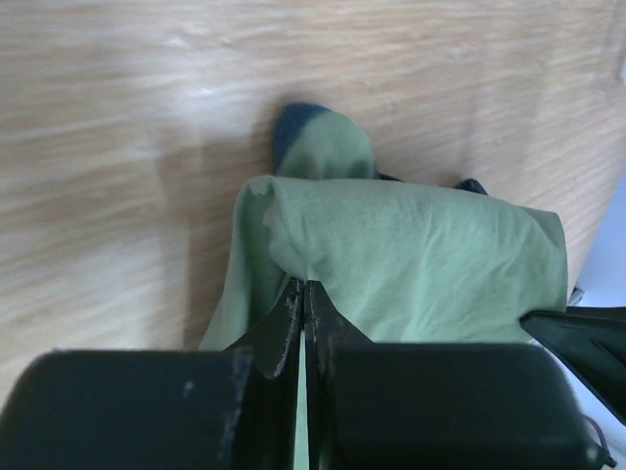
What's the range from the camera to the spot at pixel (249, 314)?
0.16 meters
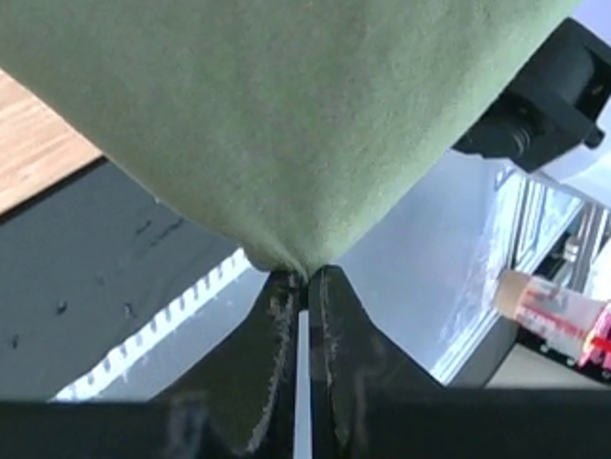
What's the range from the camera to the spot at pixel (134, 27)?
0.16 meters
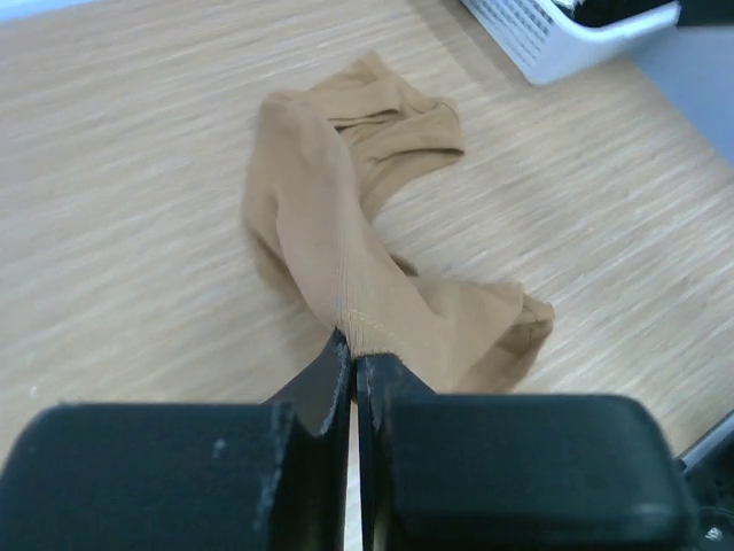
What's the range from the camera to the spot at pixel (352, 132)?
0.47 meters
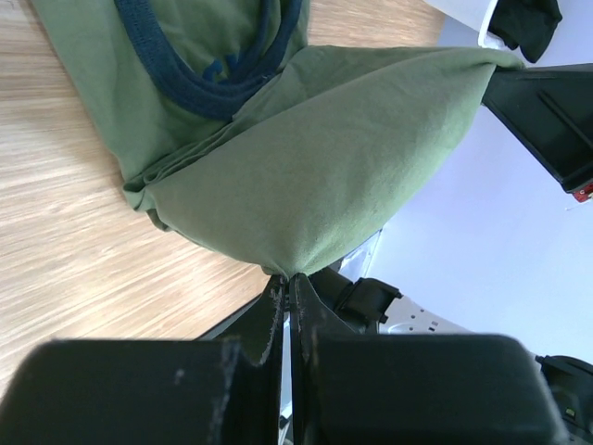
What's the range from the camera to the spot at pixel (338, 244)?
0.17 meters
